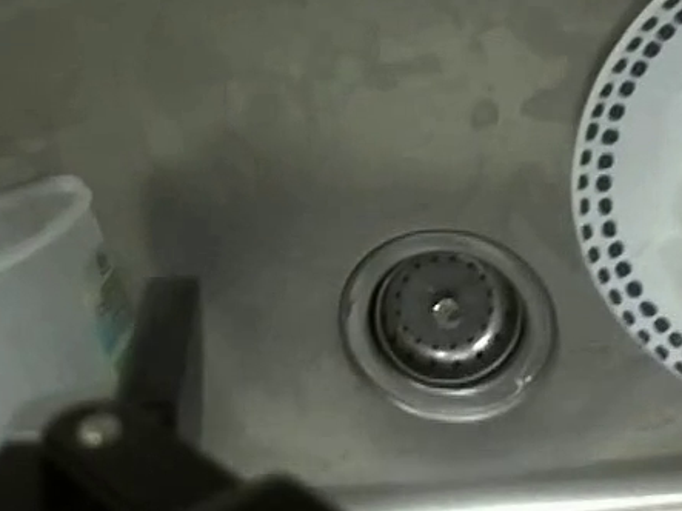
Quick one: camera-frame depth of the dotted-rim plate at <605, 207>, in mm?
551mm from the camera.
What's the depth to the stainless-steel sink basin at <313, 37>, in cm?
Depth: 53.8cm.
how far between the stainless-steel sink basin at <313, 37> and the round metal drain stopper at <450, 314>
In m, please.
Somewhere around 0.166m.
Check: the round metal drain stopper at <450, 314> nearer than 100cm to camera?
Yes
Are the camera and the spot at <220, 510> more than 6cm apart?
Yes
